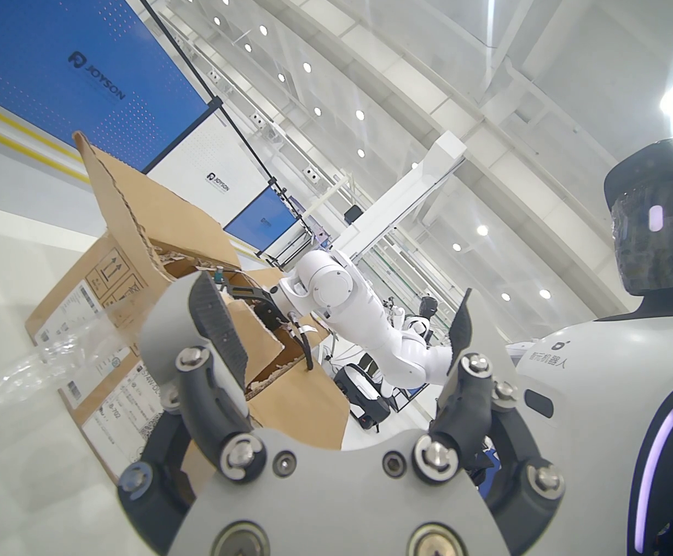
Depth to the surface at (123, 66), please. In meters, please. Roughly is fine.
The depth is 1.6 meters.
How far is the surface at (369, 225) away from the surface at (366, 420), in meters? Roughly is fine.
Straight line: 3.8 meters.
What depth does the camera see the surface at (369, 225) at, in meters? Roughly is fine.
I'd say 5.6 meters.
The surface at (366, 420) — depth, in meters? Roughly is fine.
The depth is 2.8 meters.
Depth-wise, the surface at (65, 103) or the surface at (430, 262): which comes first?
The closer one is the surface at (65, 103).
